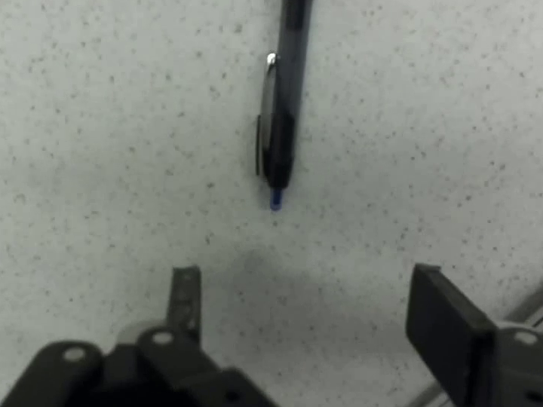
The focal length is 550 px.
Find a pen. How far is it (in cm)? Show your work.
Position in the image: (291, 79)
Opposite edges: (264, 79), (303, 84)
Size in the image = √((303 − 264)² + (84 − 79)²) = 39 px
Actual size ≈ 1.4 cm
Depth = focal length × actual size / size in the image = 550 × 1.4 / 39 = 19.7 cm
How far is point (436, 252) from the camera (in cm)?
22.8
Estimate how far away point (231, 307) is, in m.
0.246
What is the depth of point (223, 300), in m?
0.244
